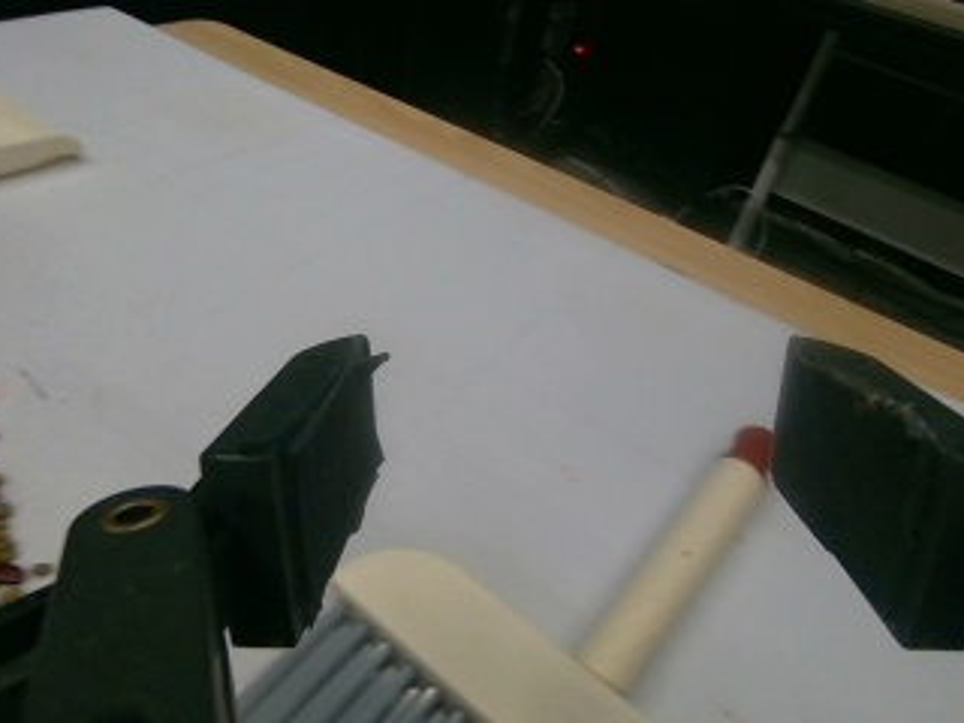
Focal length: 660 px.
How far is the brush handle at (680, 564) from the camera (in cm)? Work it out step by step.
True span ≈ 2.1 cm
Edges: (656, 548), (703, 580)
Span in pixels = √((703 - 656)² + (580 - 548)²) = 57 px
Distance from the camera = focal length · true span / span in pixels = 660 · 2.1 / 57 = 24.3 cm
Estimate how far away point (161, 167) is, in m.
0.40
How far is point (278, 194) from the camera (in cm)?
39.8
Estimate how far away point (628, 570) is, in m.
0.25
